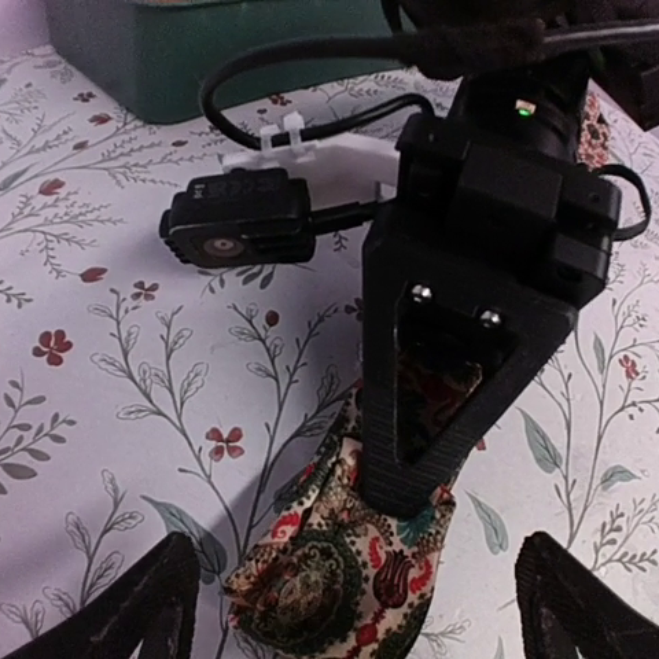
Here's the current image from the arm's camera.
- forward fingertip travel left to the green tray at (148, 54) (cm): 19.6
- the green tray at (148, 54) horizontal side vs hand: left
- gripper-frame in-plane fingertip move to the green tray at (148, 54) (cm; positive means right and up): [-11.7, 13.0]
